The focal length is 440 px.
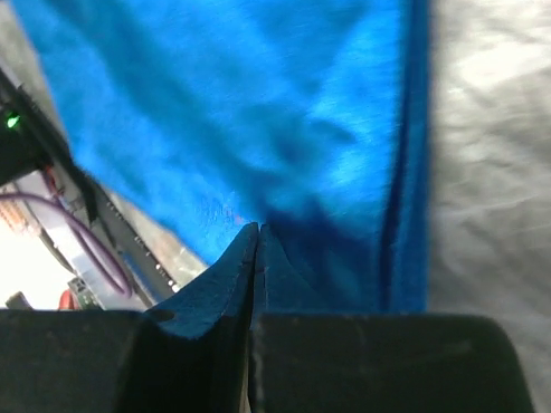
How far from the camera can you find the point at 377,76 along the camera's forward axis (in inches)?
3.52

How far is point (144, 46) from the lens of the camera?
153 mm

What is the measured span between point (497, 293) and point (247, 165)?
3.15 inches

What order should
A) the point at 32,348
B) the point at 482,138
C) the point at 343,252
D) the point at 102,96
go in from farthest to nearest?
the point at 102,96
the point at 343,252
the point at 482,138
the point at 32,348

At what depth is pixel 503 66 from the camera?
73mm

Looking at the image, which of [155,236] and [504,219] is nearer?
[504,219]

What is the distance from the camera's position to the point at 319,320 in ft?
0.111

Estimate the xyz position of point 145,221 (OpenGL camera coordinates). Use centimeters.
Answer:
(-8.7, -1.0, -29.4)

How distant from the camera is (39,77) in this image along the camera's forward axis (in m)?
0.311

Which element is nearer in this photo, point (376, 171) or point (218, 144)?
point (376, 171)

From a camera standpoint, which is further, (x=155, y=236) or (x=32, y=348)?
(x=155, y=236)

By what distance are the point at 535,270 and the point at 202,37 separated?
104 millimetres

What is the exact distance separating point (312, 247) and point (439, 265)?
39mm

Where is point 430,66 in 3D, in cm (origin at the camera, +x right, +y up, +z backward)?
(3.0, 2.7, -8.3)

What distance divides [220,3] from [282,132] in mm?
38

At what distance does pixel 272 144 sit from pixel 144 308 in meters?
0.362

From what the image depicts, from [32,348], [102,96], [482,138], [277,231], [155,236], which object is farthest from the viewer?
[155,236]

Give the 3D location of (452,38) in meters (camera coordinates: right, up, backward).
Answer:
(0.032, 0.030, -0.077)

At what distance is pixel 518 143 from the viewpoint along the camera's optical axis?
7.8cm

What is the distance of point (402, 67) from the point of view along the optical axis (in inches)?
3.32

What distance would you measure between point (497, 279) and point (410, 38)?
0.057 m

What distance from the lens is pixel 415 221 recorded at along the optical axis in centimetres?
10.3

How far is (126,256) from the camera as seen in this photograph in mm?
381
